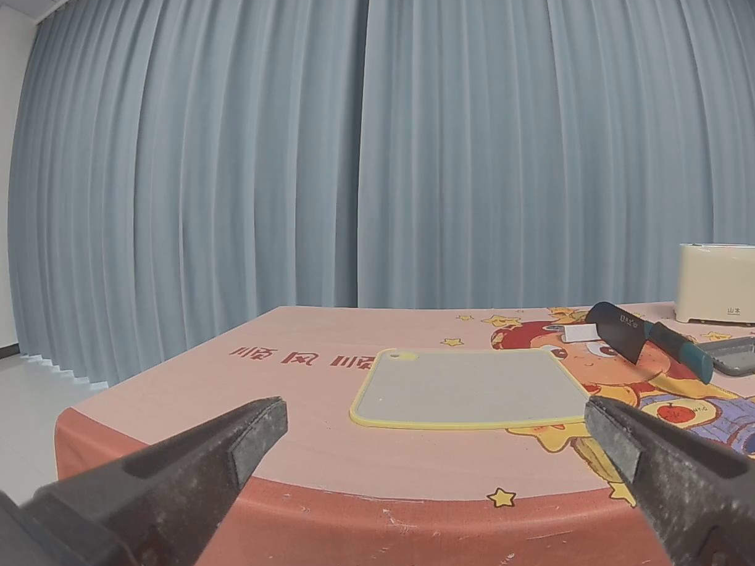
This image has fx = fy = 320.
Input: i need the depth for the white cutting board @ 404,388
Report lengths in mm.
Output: 354 mm.
